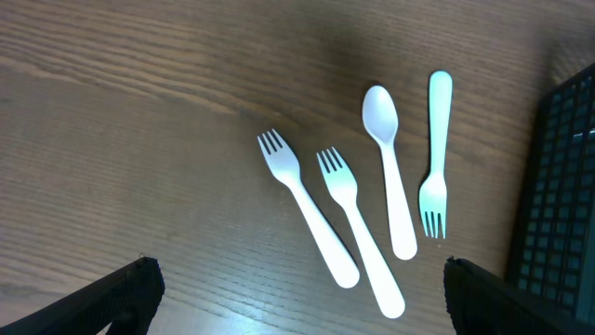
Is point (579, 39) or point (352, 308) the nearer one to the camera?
point (352, 308)

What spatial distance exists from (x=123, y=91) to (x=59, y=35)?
9.0 centimetres

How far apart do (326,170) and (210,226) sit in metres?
0.118

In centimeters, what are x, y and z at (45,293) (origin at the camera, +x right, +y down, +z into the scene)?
(-22.3, 11.0, 26.2)

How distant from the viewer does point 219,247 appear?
0.272 meters

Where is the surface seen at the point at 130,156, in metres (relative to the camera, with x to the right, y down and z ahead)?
(-0.158, -0.010, 0.282)

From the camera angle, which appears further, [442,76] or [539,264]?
[442,76]

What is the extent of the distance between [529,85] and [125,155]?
1.321 ft

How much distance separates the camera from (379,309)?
266 mm

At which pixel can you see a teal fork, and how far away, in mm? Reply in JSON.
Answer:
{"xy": [435, 148], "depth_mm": 285}

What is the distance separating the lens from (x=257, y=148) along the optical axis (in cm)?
28.6

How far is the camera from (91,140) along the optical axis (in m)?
0.284

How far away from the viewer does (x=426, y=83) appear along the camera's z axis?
299 millimetres

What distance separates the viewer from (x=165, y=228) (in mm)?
273

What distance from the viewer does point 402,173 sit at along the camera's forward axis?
28.5 cm

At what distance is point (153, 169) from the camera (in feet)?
0.921

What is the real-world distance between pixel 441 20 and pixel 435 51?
0.119 ft

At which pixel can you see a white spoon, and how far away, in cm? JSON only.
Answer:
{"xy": [390, 167], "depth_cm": 28.2}

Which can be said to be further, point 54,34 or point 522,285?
point 54,34
